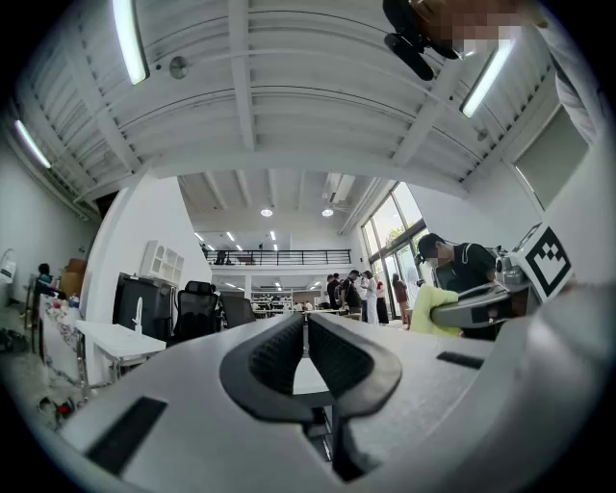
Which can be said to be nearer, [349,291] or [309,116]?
[309,116]

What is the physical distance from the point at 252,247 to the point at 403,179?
6.538m

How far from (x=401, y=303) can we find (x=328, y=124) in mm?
4474

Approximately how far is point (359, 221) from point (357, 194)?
1.354 metres

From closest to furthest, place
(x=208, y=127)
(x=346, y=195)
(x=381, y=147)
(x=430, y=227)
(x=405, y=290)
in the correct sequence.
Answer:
(x=208, y=127) → (x=381, y=147) → (x=430, y=227) → (x=405, y=290) → (x=346, y=195)

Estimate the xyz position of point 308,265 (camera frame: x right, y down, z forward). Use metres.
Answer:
(0.132, 1.032, 6.765)

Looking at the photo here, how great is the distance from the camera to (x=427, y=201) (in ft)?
9.514

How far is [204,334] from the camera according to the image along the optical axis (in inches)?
53.19

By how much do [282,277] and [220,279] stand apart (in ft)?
9.759

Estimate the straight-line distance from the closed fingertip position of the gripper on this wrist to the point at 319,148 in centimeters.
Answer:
185.9

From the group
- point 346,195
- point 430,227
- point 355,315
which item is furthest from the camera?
point 346,195

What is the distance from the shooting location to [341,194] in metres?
5.857

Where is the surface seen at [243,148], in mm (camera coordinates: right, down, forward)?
(-704, -1067, 1395)

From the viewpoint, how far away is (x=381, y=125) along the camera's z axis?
1.314 meters

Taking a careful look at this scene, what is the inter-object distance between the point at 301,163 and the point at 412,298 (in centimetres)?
466.0

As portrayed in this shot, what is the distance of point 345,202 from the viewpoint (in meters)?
6.696

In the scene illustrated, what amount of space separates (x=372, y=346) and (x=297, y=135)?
1920 millimetres

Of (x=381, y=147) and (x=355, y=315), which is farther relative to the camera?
(x=355, y=315)

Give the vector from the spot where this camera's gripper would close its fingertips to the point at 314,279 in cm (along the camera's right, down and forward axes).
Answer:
(41.1, 172.5, 684.6)

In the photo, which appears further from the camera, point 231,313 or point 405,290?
point 405,290

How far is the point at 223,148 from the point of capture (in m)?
1.364

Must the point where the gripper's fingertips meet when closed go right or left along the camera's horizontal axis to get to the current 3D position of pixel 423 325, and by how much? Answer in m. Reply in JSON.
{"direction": "right", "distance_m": 0.154}

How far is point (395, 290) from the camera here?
3839 mm

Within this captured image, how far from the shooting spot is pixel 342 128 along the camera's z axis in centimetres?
139.2

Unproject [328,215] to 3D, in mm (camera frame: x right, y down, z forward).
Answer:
(1067, -1309, 6610)

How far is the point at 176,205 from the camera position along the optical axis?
272.0 centimetres

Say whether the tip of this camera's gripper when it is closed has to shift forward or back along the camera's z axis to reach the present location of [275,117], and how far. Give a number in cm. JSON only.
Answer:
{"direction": "forward", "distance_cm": 114.5}
